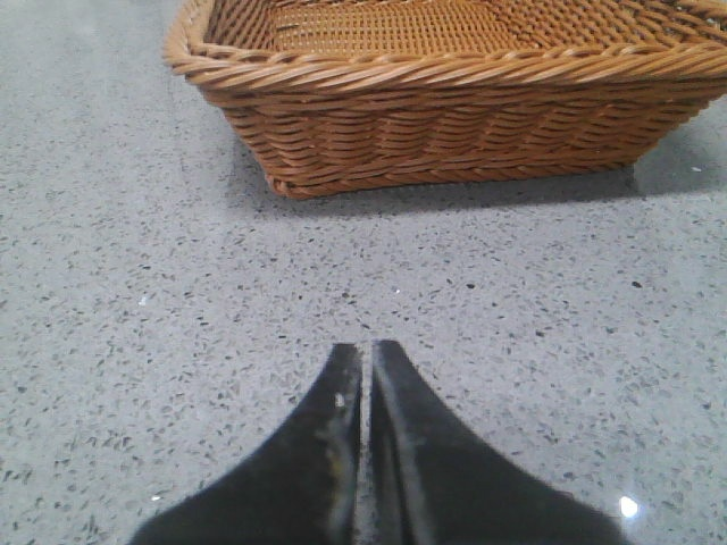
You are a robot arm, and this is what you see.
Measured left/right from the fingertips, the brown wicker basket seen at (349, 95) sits 0.003 meters left.
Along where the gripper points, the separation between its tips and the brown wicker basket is 0.103 meters.
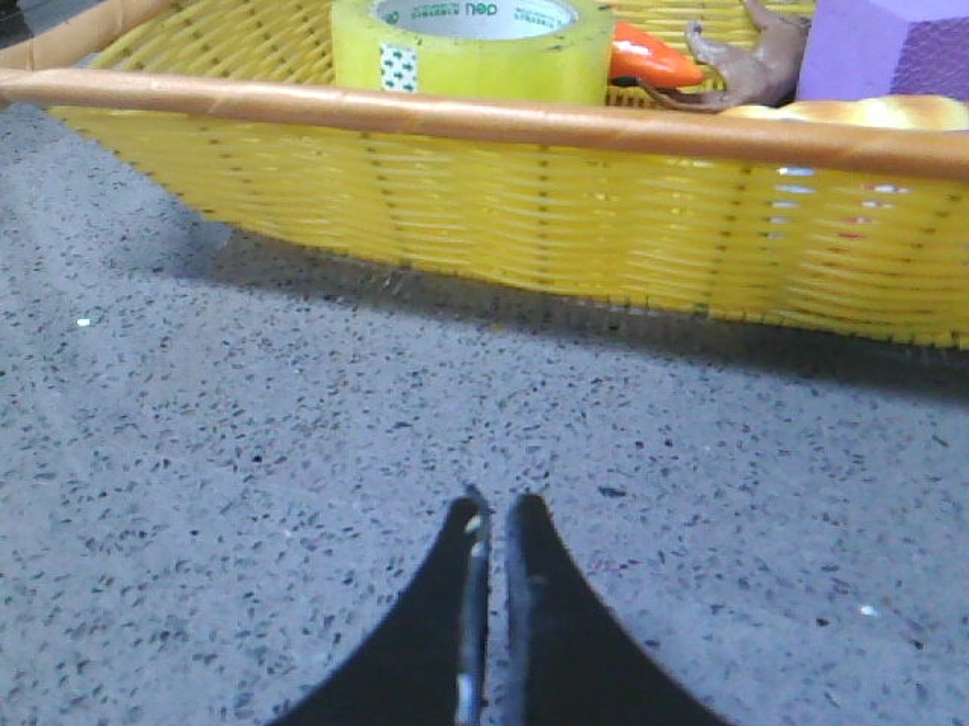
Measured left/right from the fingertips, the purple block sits 0.148 meters right.
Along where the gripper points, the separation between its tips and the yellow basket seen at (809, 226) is 0.074 meters.
